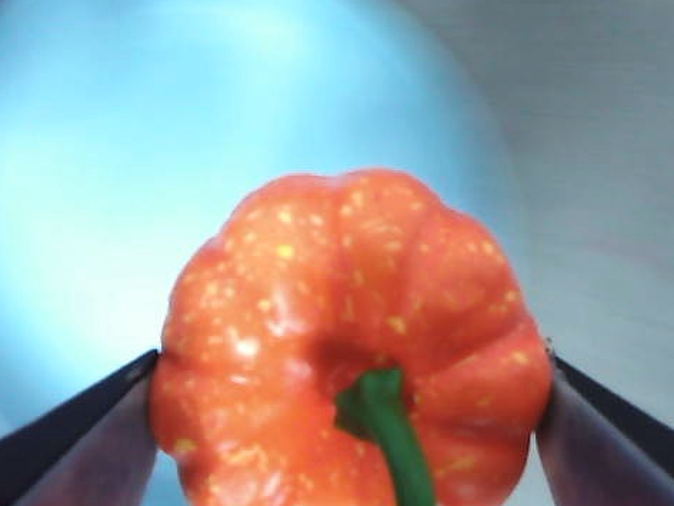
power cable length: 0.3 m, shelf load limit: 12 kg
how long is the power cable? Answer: 0.3 m
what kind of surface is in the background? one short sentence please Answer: it's a plain grayish surface with a big round light blue thing on it.
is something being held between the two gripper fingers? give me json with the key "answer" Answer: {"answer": "yes"}
Is it more than 40 mm from the camera to the green stem seen at 394,459? Answer: yep
What's the distance from my viewpoint to the surface at 451,53? Measure in mm. Answer: 255 mm
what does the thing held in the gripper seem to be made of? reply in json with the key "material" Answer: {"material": "plastic or foam"}
If you measured from the camera, would the pumpkin seen at 351,359 or the surface at 501,12 be closer? Answer: the pumpkin seen at 351,359
